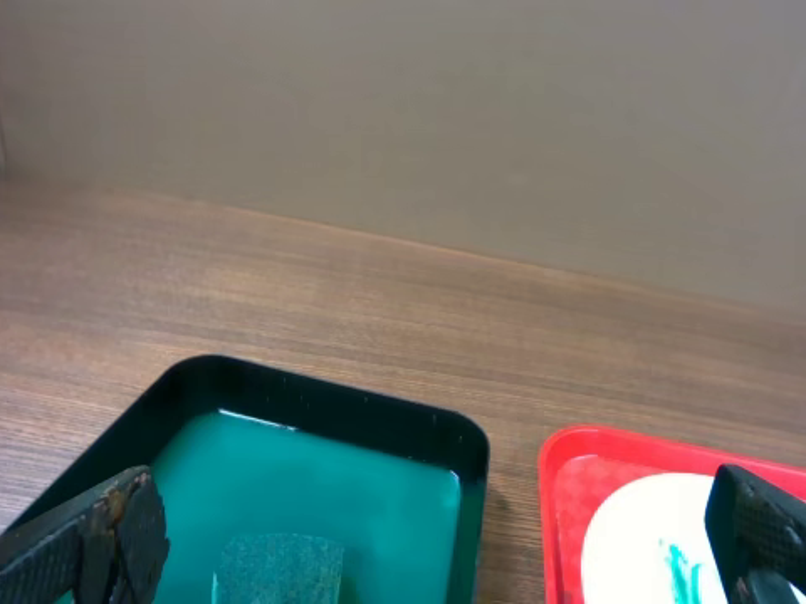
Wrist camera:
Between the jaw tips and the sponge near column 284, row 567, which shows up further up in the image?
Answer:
The jaw tips are further up in the image.
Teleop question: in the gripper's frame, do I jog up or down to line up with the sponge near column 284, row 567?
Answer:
Shift down.
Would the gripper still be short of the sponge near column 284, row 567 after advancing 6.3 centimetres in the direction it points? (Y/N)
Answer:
Y
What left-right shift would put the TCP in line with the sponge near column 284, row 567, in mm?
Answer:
Estimate: 64 millimetres to the left.
